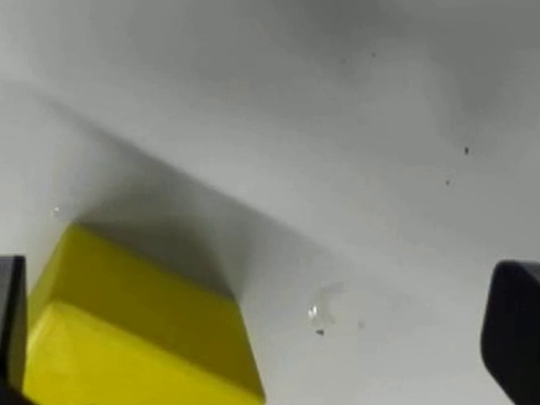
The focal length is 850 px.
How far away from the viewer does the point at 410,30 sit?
21.2cm

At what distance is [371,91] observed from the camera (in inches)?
8.45

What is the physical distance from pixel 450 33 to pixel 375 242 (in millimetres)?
54

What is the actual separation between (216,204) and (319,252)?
0.096ft

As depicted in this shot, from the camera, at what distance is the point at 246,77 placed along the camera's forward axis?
0.686 feet

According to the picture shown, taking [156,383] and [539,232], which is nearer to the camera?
[156,383]

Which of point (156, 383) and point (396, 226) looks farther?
point (396, 226)

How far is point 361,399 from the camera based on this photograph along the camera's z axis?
0.237m

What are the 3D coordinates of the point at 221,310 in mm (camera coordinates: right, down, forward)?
(-12, 27, 213)

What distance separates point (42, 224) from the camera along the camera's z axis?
0.211m

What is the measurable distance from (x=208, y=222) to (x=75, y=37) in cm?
5.8

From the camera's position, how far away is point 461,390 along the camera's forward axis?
24.0cm

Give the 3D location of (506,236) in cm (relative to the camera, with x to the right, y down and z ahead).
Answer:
(5.7, 0.8, 23.0)

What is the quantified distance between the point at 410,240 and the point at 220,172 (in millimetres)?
51

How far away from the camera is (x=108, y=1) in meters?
0.199

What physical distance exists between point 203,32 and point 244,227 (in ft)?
0.166

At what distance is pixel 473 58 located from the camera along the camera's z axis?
21.6 cm

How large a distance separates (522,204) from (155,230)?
0.091 metres

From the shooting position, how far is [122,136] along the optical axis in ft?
0.684

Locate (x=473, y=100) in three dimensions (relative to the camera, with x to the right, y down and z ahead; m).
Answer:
(0.048, -0.025, 0.219)
